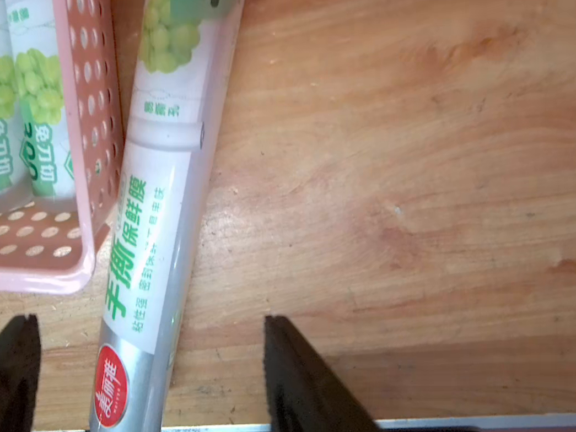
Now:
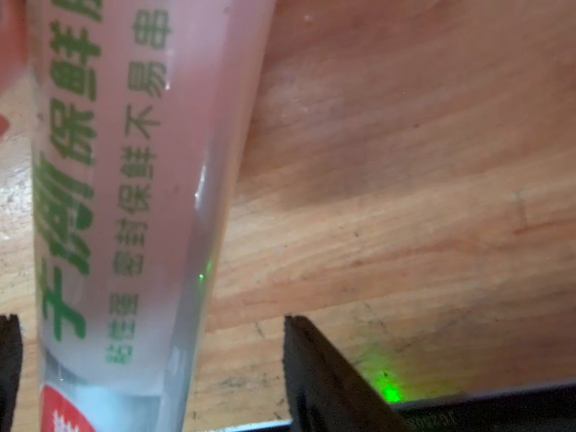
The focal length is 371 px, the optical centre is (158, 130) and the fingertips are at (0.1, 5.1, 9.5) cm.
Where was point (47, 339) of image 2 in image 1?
[108, 319]
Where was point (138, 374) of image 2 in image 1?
[145, 338]
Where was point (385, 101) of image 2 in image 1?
[274, 232]
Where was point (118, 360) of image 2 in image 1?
[137, 329]
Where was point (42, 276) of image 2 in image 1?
[110, 288]
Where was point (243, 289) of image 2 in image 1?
[208, 325]
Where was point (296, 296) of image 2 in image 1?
[238, 333]
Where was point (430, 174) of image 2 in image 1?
[301, 272]
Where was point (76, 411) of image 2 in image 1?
[117, 357]
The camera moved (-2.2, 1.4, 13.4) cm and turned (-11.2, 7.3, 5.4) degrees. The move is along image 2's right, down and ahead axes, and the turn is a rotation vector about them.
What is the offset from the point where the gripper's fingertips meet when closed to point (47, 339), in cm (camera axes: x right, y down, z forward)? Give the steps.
Match in image 1: (108, 319)
Lens distortion: small, but non-square pixels can throw off triangulation
Estimated depth ~ 9.2 cm
Right of the camera ~ -2.8 cm
Down from the camera ~ 4.8 cm
Offset = (right, down, depth) - fingertips = (-2.8, 4.8, 9.2) - (0.1, 5.1, 9.5) = (-2.9, -0.3, -0.3) cm
Would closing now pinch that exact spot? maybe
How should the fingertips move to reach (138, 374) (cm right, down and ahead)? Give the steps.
Match in image 1: (145, 338)
Lens distortion: small, but non-square pixels can throw off triangulation
Estimated depth ~ 8.8 cm
Right of the camera ~ -0.5 cm
Down from the camera ~ 5.4 cm
Offset = (right, down, depth) - fingertips = (-0.5, 5.4, 8.8) - (0.1, 5.1, 9.5) = (-0.6, 0.3, -0.7) cm
Would closing now pinch that exact spot? yes
